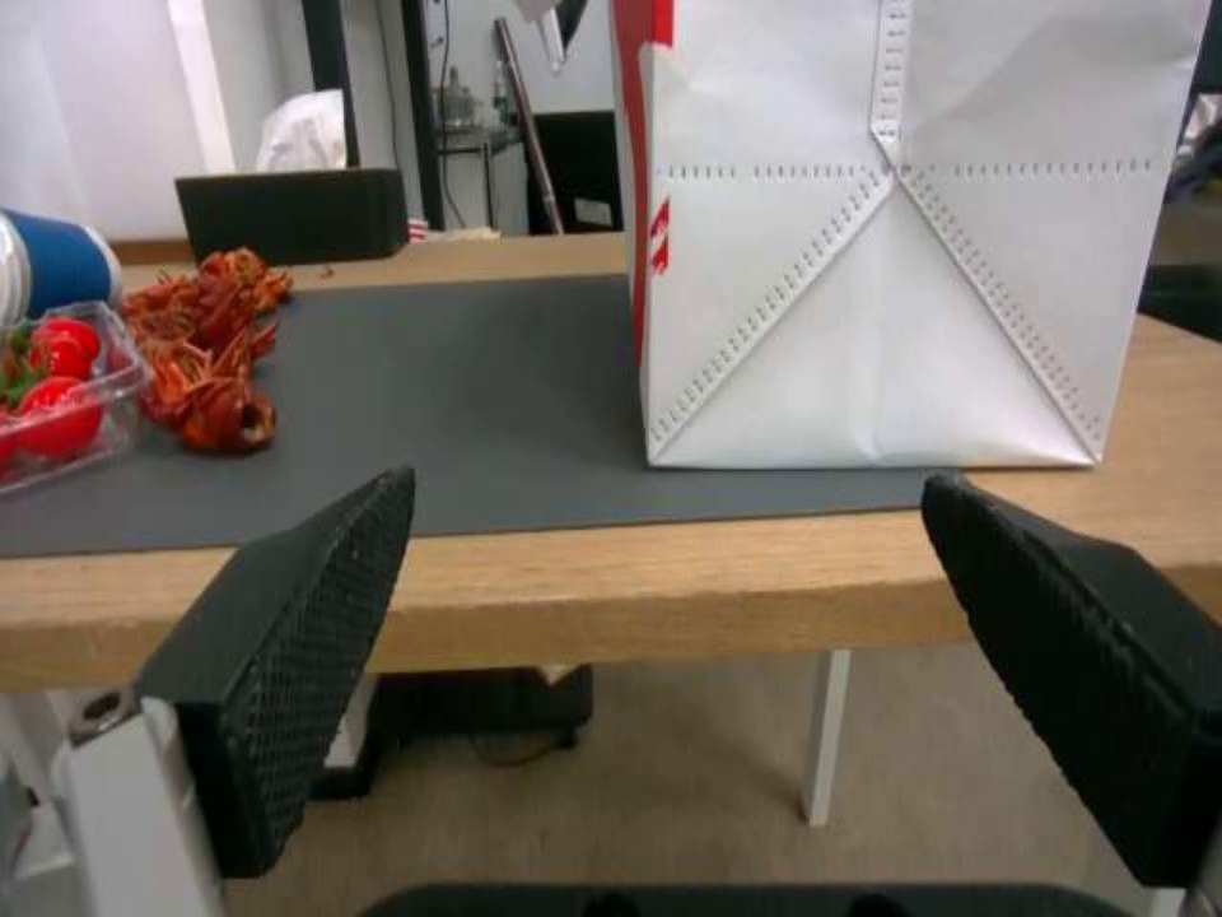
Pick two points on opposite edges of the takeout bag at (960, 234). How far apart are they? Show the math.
Actual span ≈ 19.9 cm
Opposite edges: (646, 234), (1153, 234)
Span in pixels = 1153 - 646 = 507 px
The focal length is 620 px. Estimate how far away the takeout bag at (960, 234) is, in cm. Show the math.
Depth = focal length · actual span / span in pixels = 620 · 19.9 / 507 = 24.3 cm
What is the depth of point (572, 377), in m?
0.39
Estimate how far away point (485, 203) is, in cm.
180.8
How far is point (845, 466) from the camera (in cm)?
28.2
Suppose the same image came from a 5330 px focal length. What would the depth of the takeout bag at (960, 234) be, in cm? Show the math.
Depth = focal length · actual span / span in pixels = 5330 · 19.9 / 507 = 209.2 cm
